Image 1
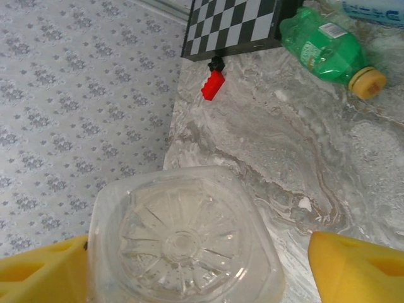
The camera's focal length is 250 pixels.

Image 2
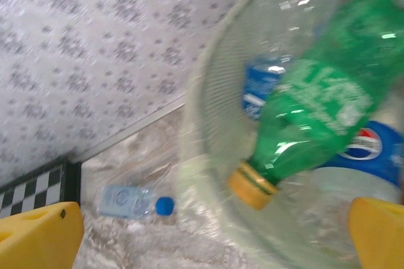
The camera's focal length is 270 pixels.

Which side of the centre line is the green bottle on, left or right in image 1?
Right

